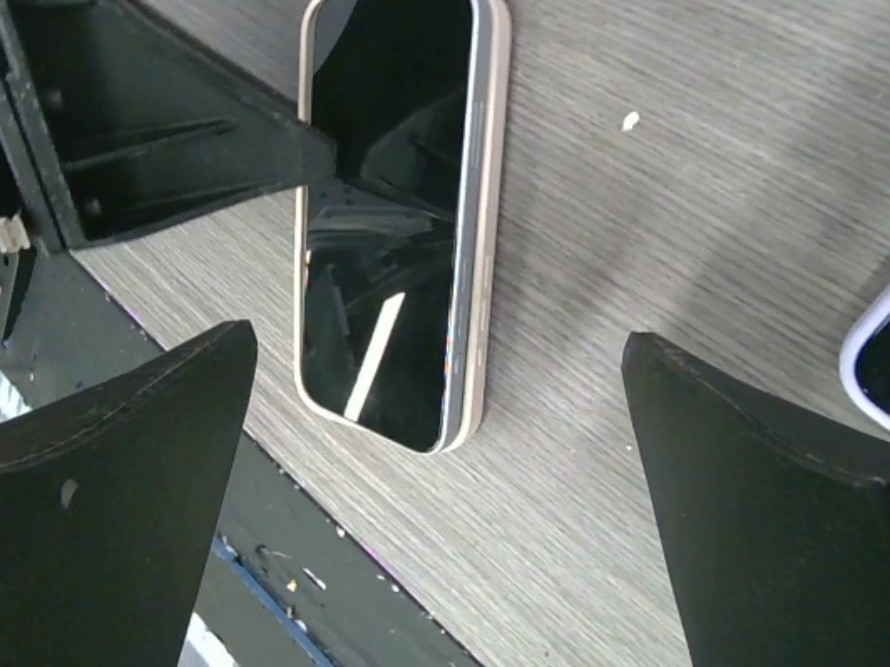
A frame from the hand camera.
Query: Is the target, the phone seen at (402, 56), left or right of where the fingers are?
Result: From what I can see, left.
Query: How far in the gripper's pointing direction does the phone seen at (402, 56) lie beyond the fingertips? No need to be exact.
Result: 9cm ahead.
